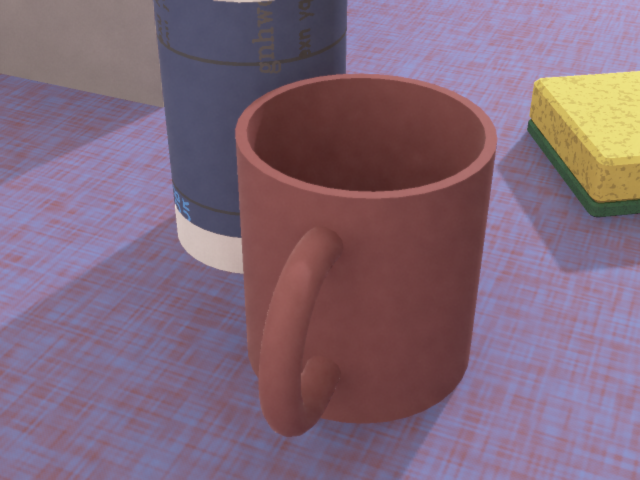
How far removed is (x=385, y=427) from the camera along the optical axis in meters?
0.257

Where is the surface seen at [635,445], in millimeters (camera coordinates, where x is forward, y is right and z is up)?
(252, 87, -57)

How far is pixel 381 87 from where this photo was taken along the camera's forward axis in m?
0.271

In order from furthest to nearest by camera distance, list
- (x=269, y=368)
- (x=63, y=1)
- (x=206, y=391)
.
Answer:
(x=63, y=1) → (x=206, y=391) → (x=269, y=368)

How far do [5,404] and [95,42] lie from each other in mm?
204

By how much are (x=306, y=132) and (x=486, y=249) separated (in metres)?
0.090

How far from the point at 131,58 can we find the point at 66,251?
0.396 ft

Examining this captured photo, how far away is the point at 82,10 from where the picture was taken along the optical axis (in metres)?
0.408

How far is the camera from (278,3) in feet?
0.860

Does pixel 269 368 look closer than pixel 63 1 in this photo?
Yes

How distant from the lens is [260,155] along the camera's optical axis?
26.2cm

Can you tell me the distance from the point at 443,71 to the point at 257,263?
0.238 metres

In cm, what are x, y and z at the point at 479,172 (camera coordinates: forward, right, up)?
(22.7, 4.0, 1.7)

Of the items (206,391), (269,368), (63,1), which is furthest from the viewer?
(63,1)

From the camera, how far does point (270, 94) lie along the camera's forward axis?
0.855 ft

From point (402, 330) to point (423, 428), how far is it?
0.112ft

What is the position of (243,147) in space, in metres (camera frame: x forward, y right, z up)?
(0.235, -0.020, 0.024)

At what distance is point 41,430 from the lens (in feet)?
0.840

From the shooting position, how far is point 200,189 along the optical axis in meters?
0.302

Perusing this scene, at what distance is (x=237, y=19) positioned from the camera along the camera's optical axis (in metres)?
0.263

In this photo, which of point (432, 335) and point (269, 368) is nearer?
point (269, 368)

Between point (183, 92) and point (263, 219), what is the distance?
2.80 inches
